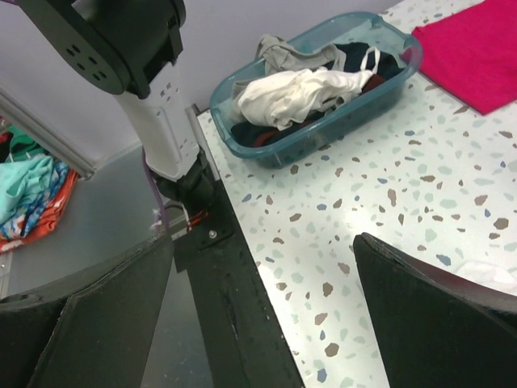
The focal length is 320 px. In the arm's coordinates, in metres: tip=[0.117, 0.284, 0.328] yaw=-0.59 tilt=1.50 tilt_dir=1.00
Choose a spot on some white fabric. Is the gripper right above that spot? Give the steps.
White fabric: pixel (280, 99)
Where the gripper would land: (351, 351)
Gap right in the image ≈ -0.041 m
Gap up in the image ≈ 0.361 m
Image right, in the arm's axes = (cos(yaw), sin(yaw)) = (cos(-0.59), sin(-0.59)) = (0.831, -0.556)
Image up, in the arm's axes = (-sin(yaw), cos(yaw)) = (0.556, 0.831)
Move = gap right · image right + gap up · image up = -0.041 · (0.831, -0.556) + 0.361 · (0.556, 0.831) = (0.167, 0.323) m
New position = tip + move = (0.117, 0.284) + (0.167, 0.323) = (0.284, 0.607) m
Distance to move = √(0.167² + 0.323²) = 0.364 m
Lined up (within 0.02 m)? 0.364 ≥ 0.02, so no
